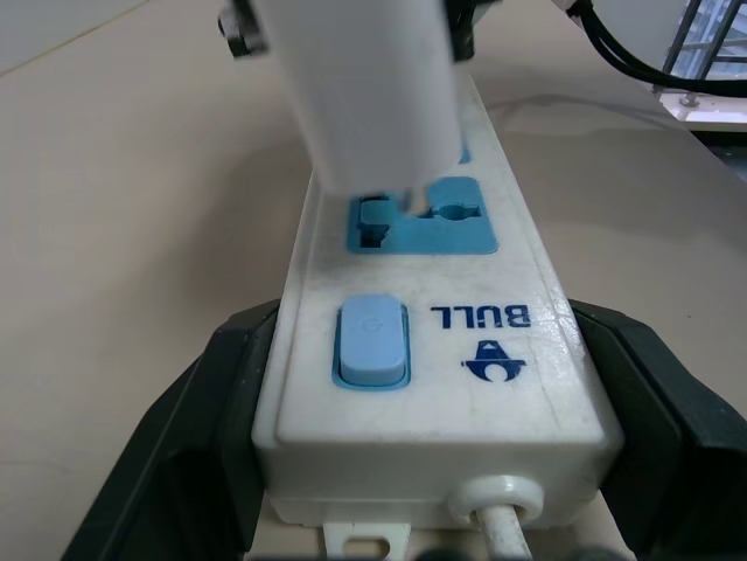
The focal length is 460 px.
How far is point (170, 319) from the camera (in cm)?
12.5
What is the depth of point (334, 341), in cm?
8.1
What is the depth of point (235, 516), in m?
0.064
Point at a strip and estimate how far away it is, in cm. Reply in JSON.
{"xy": [432, 386], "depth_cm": 7.5}
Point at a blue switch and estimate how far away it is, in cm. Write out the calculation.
Position in the image: (370, 343)
Opposite edges: (335, 342), (409, 342)
Apparent span = 409 - 335 = 74 px
Physical span ≈ 1.2 cm
Depth = focal length * physical span / apparent span = 460 * 1.2 / 74 = 7.5 cm
